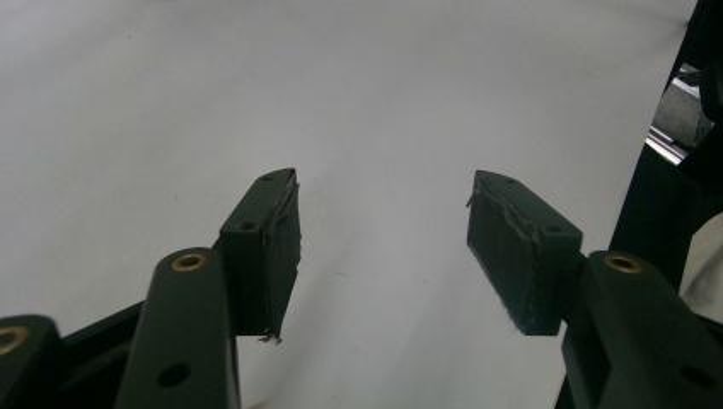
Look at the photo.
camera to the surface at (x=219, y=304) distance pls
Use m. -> 0.064 metres
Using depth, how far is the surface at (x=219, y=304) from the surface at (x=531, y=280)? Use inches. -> 2.5 inches
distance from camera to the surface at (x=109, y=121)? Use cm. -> 17.2 centimetres
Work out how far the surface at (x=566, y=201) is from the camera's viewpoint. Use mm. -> 211 millimetres
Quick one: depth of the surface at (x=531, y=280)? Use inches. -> 3.1 inches
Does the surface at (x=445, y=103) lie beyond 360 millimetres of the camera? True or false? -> false
